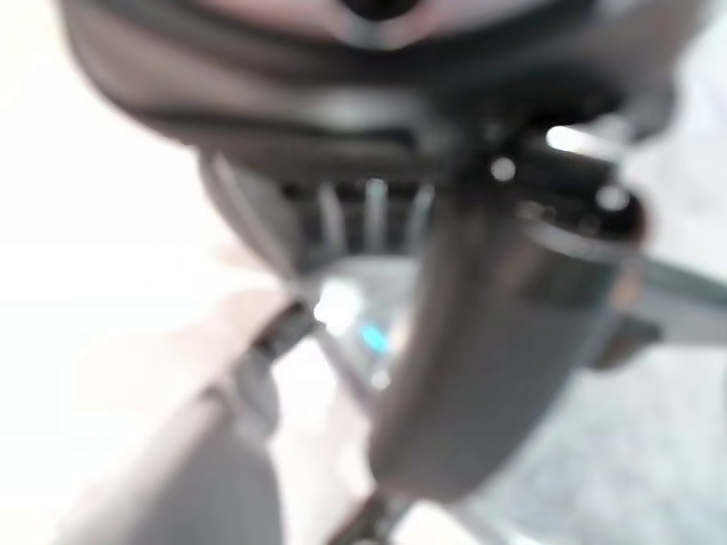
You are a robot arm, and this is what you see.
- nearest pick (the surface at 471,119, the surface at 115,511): surface at 471,119
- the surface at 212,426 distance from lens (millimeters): 197
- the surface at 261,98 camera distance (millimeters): 48
